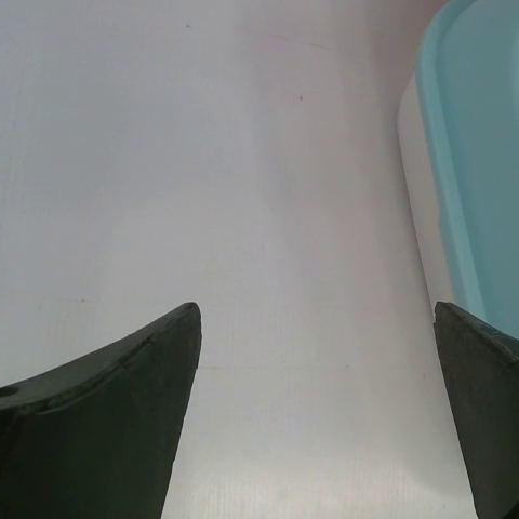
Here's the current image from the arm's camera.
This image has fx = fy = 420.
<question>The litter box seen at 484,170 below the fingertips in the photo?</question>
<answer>No</answer>
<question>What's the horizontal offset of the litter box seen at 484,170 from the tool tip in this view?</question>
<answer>Right by 4.4 inches</answer>
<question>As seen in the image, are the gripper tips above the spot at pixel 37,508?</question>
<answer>Yes</answer>
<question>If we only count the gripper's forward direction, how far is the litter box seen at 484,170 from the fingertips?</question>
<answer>5.6 inches</answer>
